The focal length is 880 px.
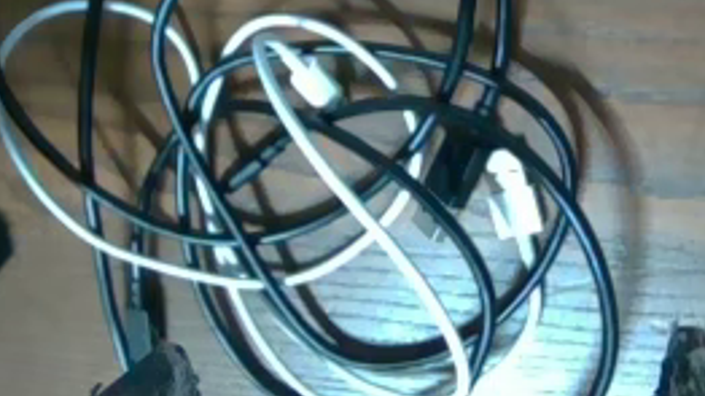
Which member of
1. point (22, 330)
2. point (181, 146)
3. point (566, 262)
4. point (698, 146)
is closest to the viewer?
point (698, 146)

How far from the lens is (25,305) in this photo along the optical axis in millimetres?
335

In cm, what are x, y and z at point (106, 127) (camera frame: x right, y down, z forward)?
(-8.4, -2.5, 30.5)

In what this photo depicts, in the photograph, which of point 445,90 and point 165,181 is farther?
point 165,181

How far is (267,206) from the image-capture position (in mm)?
288

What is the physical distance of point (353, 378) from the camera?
0.284 m

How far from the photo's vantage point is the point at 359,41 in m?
0.253

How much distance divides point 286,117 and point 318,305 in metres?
0.070

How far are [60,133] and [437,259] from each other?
0.141m

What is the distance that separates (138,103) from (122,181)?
0.028 m

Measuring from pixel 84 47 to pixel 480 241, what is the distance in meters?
0.144

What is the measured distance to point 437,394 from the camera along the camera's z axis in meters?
0.280

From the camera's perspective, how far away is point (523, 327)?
0.871 ft

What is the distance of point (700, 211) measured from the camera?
9.41 inches

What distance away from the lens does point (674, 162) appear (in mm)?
239

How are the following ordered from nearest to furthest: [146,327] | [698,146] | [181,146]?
[698,146] < [181,146] < [146,327]

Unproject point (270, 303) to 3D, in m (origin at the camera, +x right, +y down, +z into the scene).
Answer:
(-0.026, 0.033, 0.291)

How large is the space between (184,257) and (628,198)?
0.147 meters

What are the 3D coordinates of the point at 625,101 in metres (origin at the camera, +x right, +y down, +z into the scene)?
(0.077, -0.027, 0.240)

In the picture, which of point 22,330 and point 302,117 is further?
point 22,330

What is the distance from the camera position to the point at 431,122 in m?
0.248

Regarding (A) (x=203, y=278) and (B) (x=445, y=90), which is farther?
(A) (x=203, y=278)

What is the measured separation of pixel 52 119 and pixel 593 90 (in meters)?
0.187
